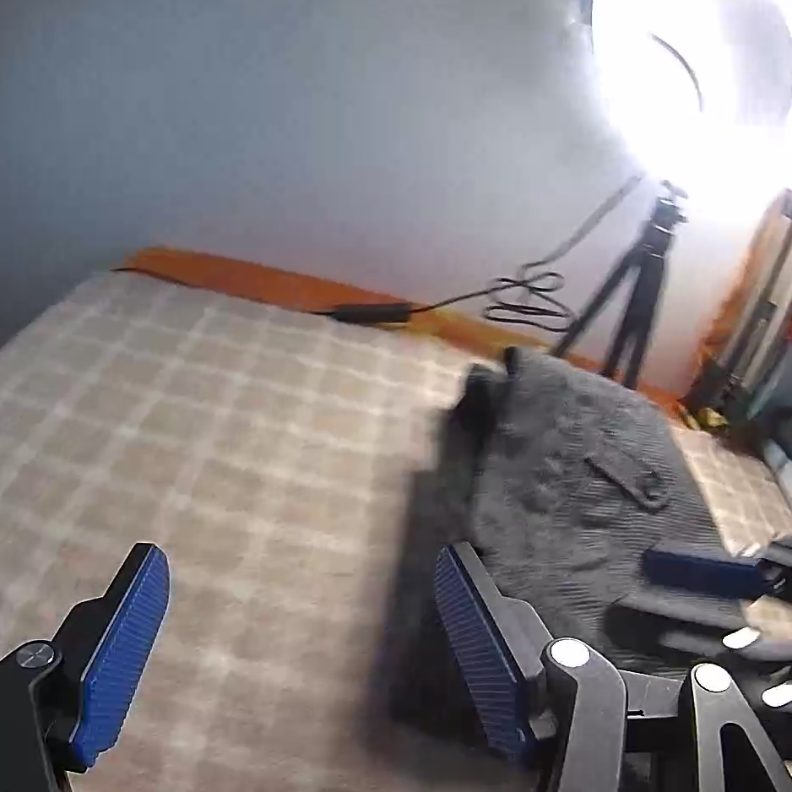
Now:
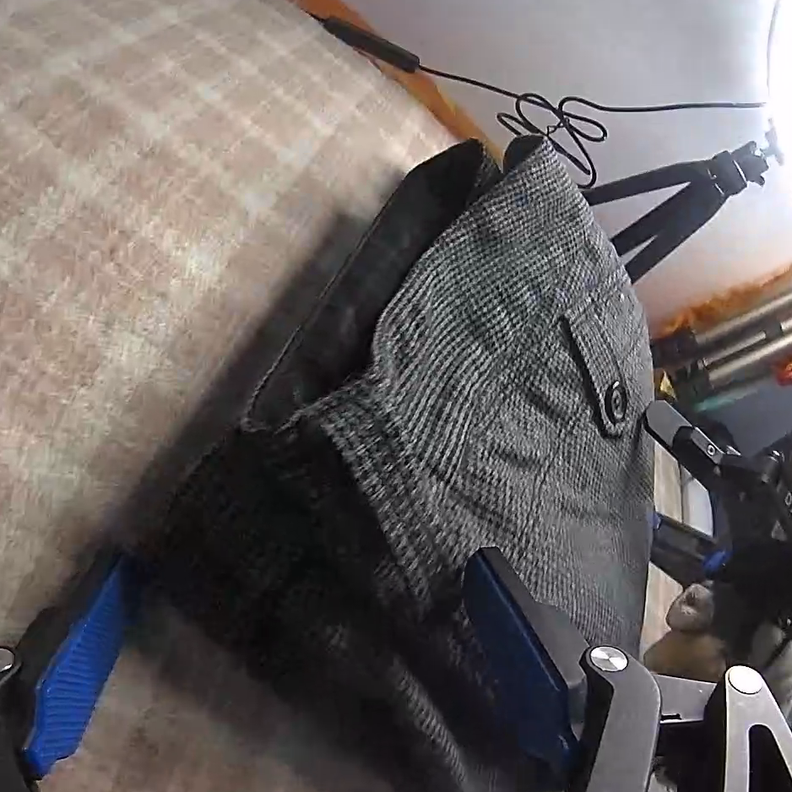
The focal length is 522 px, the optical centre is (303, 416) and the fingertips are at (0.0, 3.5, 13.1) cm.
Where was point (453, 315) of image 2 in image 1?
[512, 506]
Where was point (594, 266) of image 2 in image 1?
[594, 407]
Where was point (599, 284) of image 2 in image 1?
[604, 416]
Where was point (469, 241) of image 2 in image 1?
[496, 457]
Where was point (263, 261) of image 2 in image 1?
[386, 527]
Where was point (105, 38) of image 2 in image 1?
[213, 418]
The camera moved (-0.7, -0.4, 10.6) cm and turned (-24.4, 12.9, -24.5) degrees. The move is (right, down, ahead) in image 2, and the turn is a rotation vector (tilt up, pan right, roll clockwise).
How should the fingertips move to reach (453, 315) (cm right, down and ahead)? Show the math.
In image 1: (512, 506)
Lens distortion: small
With the camera's turn undone = (512, 506) rotated by (24.4, -12.9, 24.5) degrees = (380, 338)
Parallax in x = 380 - 453 = -73 px
Pixels from centre = 380 - 303 = 77 px
Depth = (focal length * move right - pixels from centre * move ahead) / parallax = (522 * (-0.7) - 77 * 10.6) / (-73) = (-365.4 - 816.2) / (-73) = -1181.6 / (-73) = 16.2 cm
Right of the camera ~ 4.9 cm
Down from the camera ~ -3.3 cm
Offset = (right, down, depth) - fingertips = (4.9, -3.3, 16.2) - (0.0, 3.5, 13.1) = (4.9, -6.8, 3.1) cm
Would the fingertips close on that exact spot? no
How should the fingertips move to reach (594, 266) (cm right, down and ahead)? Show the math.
In image 1: (594, 407)
Lens distortion: too large to triangulate
Depth ~ 20.2 cm
Right of the camera ~ 13.1 cm
Down from the camera ~ -6.8 cm
Offset = (right, down, depth) - fingertips = (13.1, -6.8, 20.2) - (0.0, 3.5, 13.1) = (13.1, -10.3, 7.1) cm
Would the fingertips close on that exact spot? no
